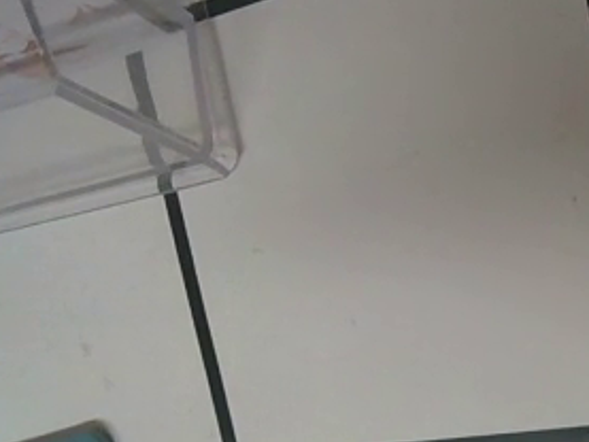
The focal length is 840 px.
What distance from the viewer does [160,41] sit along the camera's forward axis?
0.187 meters

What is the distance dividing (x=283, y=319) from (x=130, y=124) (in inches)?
2.13

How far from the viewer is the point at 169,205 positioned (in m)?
0.195

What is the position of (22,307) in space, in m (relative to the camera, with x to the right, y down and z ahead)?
(-0.068, 0.022, 0.221)

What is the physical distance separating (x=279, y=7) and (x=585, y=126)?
0.221 ft

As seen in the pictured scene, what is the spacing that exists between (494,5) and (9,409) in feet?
0.524

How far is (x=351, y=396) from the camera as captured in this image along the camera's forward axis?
178 mm

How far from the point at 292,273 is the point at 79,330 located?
2.45 inches

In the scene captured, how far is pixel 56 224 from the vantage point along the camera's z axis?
0.212 meters

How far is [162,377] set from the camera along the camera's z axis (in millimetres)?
202

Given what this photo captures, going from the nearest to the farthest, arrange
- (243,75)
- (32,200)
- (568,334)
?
(568,334) → (243,75) → (32,200)

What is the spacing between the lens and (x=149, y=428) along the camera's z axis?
0.206 meters

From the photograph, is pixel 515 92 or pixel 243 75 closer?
pixel 515 92

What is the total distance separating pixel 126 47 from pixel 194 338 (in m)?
0.066

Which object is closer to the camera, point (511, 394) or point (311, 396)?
point (511, 394)

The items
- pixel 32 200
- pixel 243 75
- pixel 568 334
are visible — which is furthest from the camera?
pixel 32 200

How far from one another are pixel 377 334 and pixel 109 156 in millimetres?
75

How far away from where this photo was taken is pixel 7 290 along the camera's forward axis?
0.223 metres

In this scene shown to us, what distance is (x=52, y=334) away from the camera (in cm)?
21.7

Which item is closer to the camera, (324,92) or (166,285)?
(324,92)

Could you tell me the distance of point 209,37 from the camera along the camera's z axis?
0.185 m

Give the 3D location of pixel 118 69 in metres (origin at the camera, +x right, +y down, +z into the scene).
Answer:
(-0.038, -0.033, 0.195)

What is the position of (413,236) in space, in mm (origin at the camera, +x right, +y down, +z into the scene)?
(24, 3, 167)
